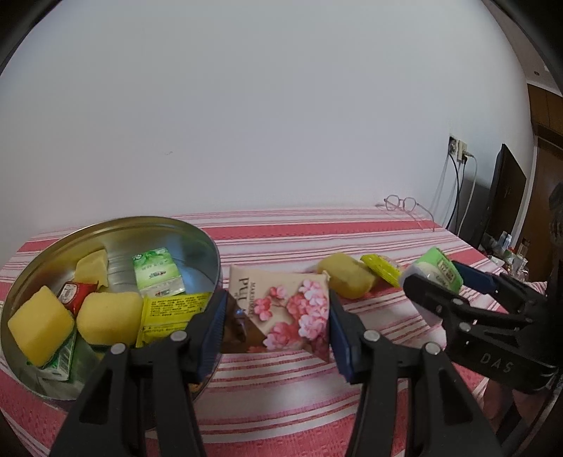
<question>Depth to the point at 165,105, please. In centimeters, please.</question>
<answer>I'd estimate 33.0 cm.</answer>
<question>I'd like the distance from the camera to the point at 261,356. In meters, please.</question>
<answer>It's 0.170 m away.</answer>
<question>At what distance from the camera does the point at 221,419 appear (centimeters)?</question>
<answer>11.4 cm, roughly.</answer>
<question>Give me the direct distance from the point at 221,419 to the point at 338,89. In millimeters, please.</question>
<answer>The distance is about 596 mm.</answer>
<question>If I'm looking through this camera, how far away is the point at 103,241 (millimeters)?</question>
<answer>The camera is 240 mm from the point at 103,241.</answer>
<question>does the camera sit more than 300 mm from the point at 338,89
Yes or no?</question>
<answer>yes</answer>
